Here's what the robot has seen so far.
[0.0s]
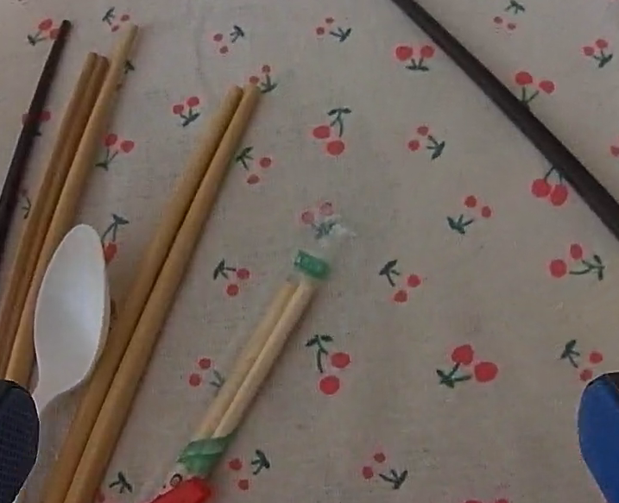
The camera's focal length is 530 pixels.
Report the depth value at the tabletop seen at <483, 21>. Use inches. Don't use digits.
Nine inches.
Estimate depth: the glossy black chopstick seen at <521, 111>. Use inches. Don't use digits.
Eight inches.
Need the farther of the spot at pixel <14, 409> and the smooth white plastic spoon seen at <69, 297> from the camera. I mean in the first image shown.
The smooth white plastic spoon seen at <69, 297>.
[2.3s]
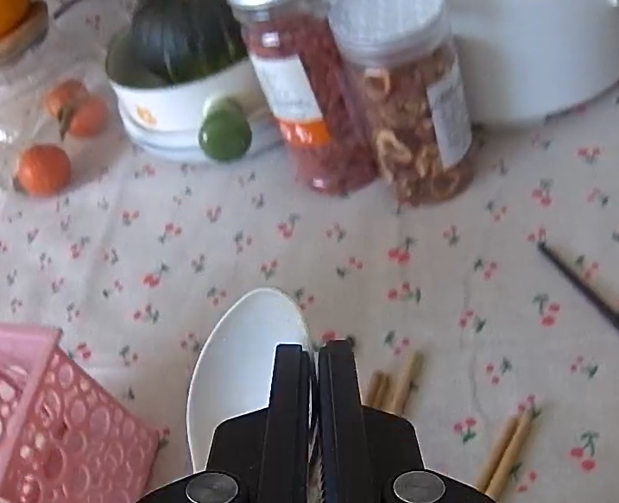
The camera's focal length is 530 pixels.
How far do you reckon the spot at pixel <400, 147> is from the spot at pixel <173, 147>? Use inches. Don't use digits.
Six inches.
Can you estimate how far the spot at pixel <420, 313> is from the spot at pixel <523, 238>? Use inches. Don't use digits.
Three inches.
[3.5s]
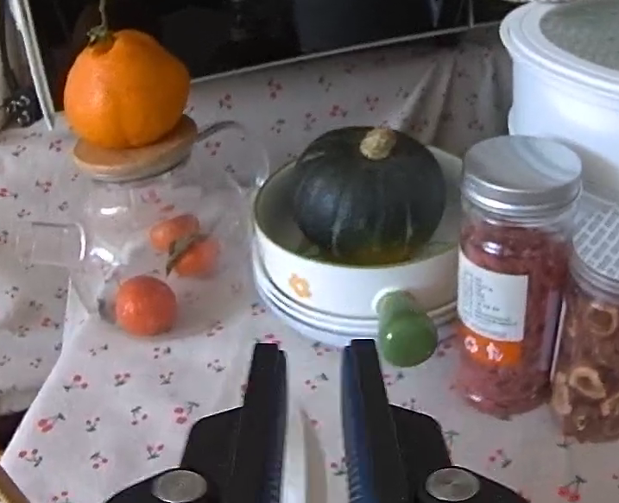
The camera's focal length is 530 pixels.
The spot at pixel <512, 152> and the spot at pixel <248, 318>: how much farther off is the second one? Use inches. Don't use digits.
Six inches.
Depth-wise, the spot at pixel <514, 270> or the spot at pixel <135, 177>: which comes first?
The spot at pixel <514, 270>.
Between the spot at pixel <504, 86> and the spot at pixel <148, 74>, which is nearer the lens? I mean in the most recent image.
The spot at pixel <148, 74>.
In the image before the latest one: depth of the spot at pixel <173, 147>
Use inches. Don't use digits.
Sixteen inches.
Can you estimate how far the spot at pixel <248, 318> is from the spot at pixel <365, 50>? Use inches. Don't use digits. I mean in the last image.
Eleven inches.
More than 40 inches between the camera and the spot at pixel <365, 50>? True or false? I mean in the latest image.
False.
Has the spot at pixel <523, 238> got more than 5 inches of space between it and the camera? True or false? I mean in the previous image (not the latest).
True.
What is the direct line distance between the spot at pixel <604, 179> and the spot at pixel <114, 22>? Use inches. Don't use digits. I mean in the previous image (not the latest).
Sixteen inches.
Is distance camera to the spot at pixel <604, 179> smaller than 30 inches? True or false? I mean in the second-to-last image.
True.
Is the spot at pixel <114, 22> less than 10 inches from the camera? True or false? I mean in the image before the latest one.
False.
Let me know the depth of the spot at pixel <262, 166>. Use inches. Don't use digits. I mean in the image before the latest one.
Seventeen inches.
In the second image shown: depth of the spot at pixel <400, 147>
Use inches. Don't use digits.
Thirteen inches.
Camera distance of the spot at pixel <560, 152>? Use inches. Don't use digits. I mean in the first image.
Eight inches.
